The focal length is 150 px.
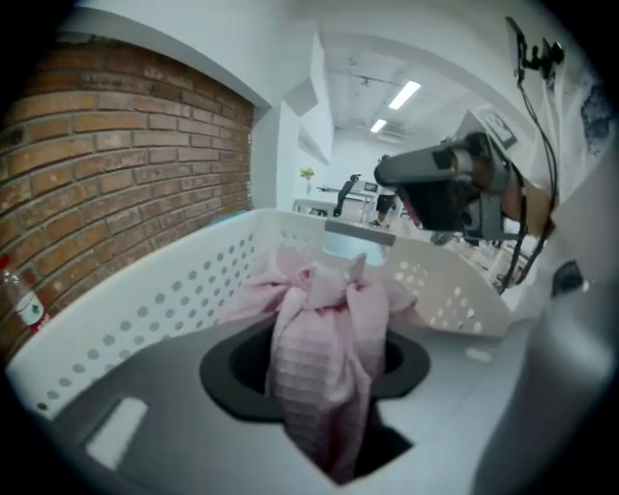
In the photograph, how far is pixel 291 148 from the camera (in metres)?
1.024

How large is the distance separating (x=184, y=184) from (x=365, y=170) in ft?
18.428

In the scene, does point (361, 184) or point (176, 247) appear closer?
point (176, 247)

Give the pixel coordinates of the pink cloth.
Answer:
(323, 330)

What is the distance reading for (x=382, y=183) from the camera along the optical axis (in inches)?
5.73

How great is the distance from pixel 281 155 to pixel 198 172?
0.560 m

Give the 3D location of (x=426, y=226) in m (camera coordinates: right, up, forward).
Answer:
(0.142, 0.018, 0.152)

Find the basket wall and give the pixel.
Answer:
[145, 308]

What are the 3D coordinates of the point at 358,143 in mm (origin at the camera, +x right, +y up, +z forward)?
(1725, 3545, 4561)

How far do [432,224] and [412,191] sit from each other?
0.156 feet

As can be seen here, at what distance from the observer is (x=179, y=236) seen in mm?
481

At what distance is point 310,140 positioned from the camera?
1857 mm

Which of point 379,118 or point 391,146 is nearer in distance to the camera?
point 379,118

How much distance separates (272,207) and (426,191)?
97.1 cm

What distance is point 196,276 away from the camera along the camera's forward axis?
97 mm

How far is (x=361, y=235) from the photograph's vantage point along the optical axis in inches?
6.20

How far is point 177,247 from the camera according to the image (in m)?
0.080

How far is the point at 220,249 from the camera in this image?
0.388 ft

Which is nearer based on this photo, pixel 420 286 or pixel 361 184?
pixel 420 286
